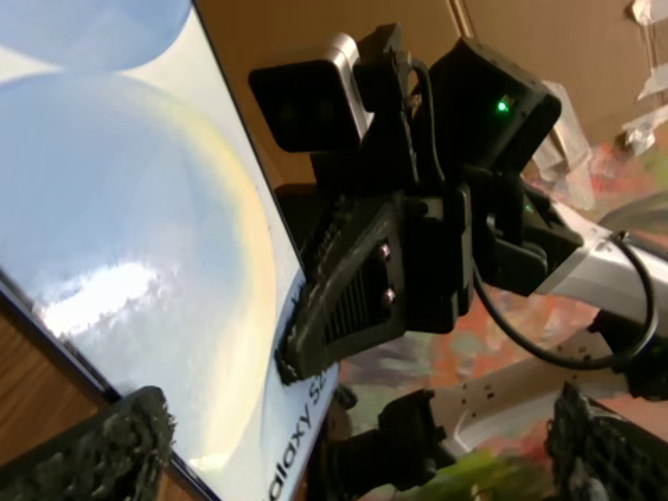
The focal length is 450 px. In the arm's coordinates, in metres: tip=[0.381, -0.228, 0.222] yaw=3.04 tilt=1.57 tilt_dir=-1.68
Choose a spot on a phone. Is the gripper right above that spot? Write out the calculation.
Phone: at (100, 210)
Spot straight below the gripper: (191, 475)
Offset right in the picture ~ -0.060 m
Offset up in the picture ~ 0.008 m
Picture right, in the arm's axes = (cos(yaw), sin(yaw)) = (cos(3.04), sin(3.04)) = (-0.995, 0.101)
Picture up, in the arm's axes = (-sin(yaw), cos(yaw)) = (-0.101, -0.995)
Move = offset right * picture right + offset up * picture up = -0.060 * (-0.995, 0.101) + 0.008 * (-0.101, -0.995) = (0.059, -0.014) m
Target = tip + move = (0.381, -0.228) + (0.059, -0.014) = (0.440, -0.242) m
Distance to move = sqrt(0.059**2 + (-0.014)**2) = 0.061 m
Lined up (within 0.02 m)? 0.061 >= 0.02, so no
